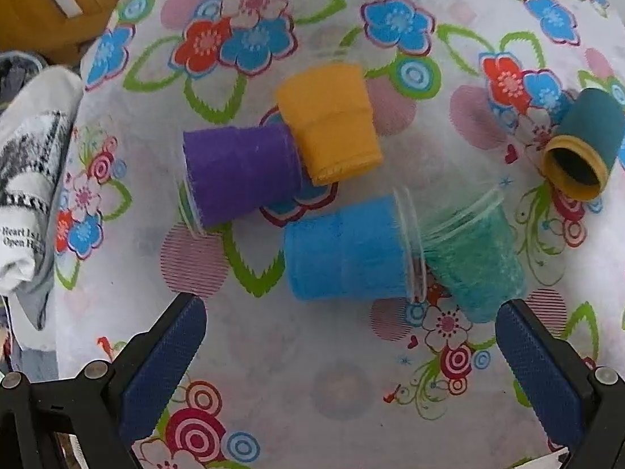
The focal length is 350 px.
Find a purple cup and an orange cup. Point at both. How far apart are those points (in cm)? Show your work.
Purple cup: pixel (238, 170), depth ≈ 20.5 cm
Orange cup: pixel (324, 103), depth ≈ 21.9 cm
Gap across the image ≈ 6.7 cm
Depth gap = 21.9 - 20.5 = 1.4 cm
Total distance = √(gap across the image² + depth gap²) = √(6.7² + 1.4²) = 6.8 cm
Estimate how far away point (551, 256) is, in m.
0.270
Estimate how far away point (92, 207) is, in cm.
24.5
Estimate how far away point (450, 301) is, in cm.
25.4
